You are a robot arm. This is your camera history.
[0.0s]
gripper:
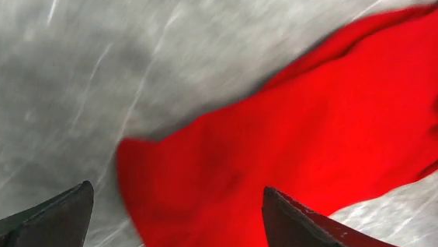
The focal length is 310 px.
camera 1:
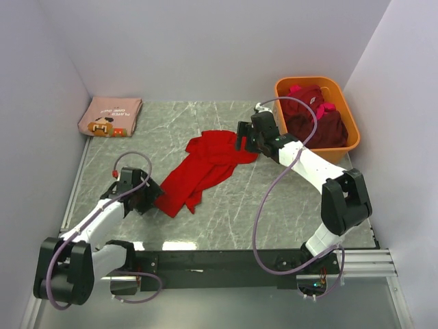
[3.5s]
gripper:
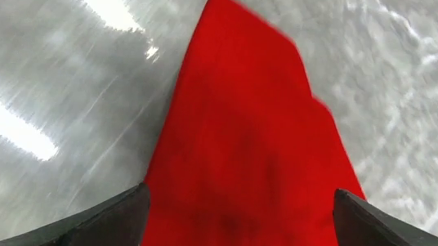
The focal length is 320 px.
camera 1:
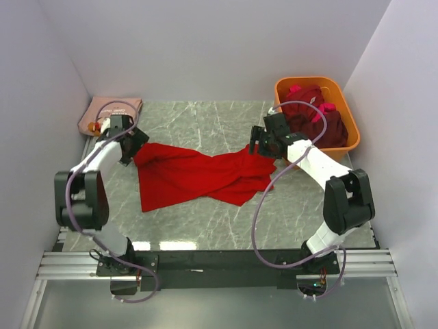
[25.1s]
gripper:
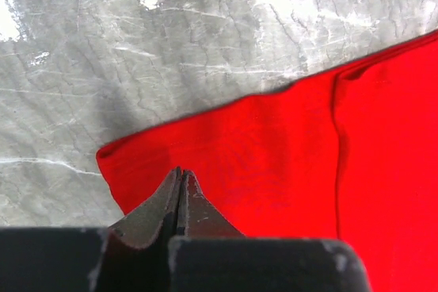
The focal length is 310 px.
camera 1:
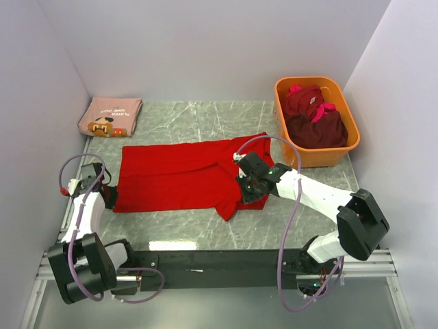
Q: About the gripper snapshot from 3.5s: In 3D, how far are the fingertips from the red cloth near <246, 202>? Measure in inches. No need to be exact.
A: 3 in
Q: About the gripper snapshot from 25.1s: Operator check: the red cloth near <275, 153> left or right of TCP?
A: Right
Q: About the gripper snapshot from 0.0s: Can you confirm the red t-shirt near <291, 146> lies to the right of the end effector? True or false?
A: True
